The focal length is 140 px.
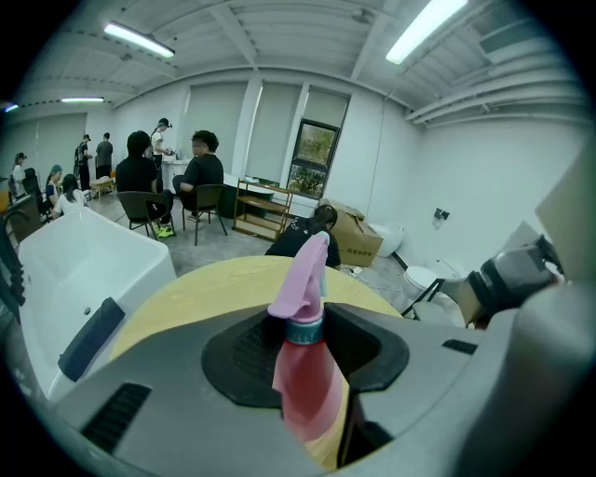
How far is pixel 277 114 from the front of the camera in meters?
2.00

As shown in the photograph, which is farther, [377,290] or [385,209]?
[385,209]

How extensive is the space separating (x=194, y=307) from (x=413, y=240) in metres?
2.52

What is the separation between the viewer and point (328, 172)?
2409 millimetres

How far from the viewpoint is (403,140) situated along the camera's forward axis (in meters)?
1.84

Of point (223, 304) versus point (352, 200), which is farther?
point (352, 200)

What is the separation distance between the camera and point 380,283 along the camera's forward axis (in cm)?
148.7

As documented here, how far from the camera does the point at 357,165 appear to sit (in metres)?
2.19

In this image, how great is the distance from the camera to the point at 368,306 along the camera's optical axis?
294mm

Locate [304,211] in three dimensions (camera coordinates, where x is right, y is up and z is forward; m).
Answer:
(0.078, 0.484, 2.619)

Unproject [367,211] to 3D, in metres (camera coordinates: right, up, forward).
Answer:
(1.264, 0.499, 2.467)

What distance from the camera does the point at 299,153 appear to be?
2361 mm

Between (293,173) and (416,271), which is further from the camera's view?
(293,173)

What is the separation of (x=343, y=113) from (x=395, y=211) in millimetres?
2030

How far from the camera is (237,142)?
6.854ft

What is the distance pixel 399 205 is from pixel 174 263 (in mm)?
3330

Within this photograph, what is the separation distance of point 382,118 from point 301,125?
1.43 meters

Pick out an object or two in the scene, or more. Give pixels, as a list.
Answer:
- spray bottle (305, 388)
